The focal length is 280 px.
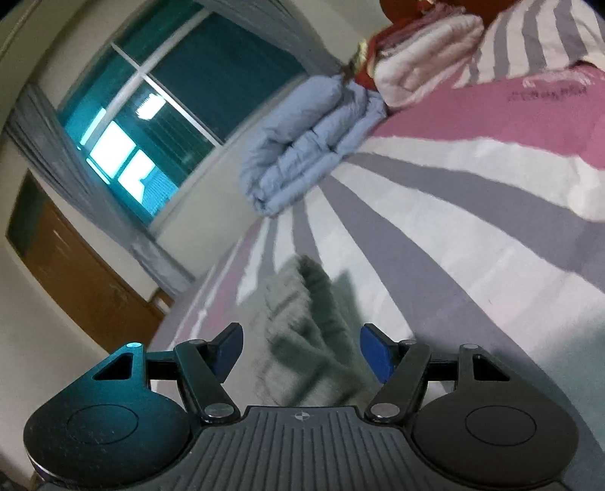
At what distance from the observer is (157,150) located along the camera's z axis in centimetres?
162.6

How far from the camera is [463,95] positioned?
17.64 inches

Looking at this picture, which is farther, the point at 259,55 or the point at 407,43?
the point at 259,55

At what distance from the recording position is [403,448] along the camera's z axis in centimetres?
4.4

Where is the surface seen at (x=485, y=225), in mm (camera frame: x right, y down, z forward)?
(144, -29, 190)

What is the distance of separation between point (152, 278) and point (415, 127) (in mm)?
1812

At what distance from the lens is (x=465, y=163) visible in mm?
273

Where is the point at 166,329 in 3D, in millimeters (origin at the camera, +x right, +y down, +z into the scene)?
(-565, 275, 1035)

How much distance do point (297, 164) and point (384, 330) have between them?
0.737 m

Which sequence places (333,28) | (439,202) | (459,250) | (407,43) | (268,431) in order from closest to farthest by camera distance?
(268,431)
(459,250)
(439,202)
(407,43)
(333,28)

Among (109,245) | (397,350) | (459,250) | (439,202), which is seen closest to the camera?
(397,350)

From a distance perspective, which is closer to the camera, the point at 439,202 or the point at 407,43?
the point at 439,202

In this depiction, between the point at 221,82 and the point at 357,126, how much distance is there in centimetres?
126.0

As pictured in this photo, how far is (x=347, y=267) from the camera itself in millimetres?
317

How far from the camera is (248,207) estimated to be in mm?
1747

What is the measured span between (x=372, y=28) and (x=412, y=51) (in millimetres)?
1000

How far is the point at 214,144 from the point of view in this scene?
1.652m

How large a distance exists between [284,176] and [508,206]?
0.747 metres

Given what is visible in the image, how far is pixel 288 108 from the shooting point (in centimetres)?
78.3

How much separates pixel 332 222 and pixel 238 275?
34.5cm

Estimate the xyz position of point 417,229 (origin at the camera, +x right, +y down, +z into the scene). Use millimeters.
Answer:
(112, -33, 263)

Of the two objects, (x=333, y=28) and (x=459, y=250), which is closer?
(x=459, y=250)

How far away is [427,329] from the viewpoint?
0.172m
